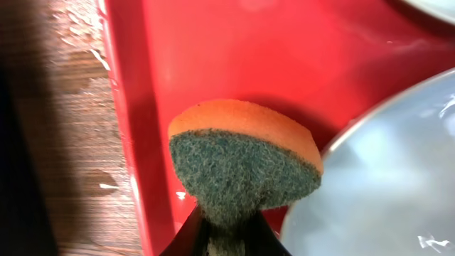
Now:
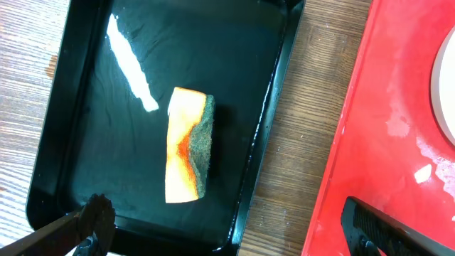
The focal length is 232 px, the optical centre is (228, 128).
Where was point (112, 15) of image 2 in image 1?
out of view
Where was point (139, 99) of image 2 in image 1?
out of view
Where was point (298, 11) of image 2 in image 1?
out of view
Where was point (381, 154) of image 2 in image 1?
[239, 69]
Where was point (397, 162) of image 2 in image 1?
[278, 75]
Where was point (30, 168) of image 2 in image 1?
out of view
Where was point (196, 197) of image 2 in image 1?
out of view
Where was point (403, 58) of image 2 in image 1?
out of view
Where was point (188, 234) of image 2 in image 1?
out of view
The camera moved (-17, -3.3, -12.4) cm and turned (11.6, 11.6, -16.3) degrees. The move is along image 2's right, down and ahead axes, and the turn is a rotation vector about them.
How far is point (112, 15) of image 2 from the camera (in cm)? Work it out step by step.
Same point in image 1: out of view, so can't triangulate
Depth: about 22.2 cm
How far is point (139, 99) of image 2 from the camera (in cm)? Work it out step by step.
Same point in image 1: out of view, so can't triangulate
Depth: about 22.8 cm
